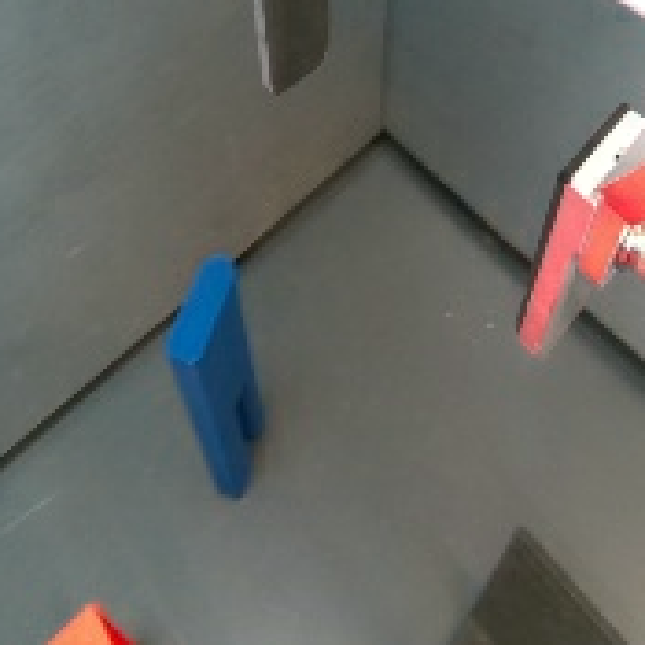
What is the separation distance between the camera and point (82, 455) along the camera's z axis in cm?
31.9

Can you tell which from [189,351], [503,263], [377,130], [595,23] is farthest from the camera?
[377,130]

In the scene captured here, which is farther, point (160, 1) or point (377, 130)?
point (377, 130)

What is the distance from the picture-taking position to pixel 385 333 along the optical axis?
13.39 inches

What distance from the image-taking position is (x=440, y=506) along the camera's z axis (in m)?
0.292

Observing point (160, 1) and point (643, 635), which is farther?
point (160, 1)

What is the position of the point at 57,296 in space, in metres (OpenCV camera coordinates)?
(-0.142, -0.011, 0.320)

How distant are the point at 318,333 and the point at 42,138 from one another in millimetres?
168

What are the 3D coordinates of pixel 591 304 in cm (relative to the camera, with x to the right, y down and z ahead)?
(15.7, -0.8, 32.4)

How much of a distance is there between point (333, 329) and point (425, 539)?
0.107 metres

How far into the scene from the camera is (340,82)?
391mm

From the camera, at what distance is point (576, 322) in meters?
0.334

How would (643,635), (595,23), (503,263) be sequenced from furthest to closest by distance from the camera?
(503,263)
(595,23)
(643,635)

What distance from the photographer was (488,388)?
1.049 feet

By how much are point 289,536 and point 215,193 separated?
160 millimetres

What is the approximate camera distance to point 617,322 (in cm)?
31.6

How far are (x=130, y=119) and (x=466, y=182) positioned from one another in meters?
0.207

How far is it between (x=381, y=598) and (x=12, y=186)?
9.55 inches

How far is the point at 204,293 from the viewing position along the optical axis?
23.5 centimetres

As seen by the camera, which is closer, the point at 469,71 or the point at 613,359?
the point at 613,359

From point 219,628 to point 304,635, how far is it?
1.56 inches

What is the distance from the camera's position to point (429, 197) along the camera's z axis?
38.6 centimetres

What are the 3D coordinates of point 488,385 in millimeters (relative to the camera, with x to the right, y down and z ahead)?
(94, 26, 320)
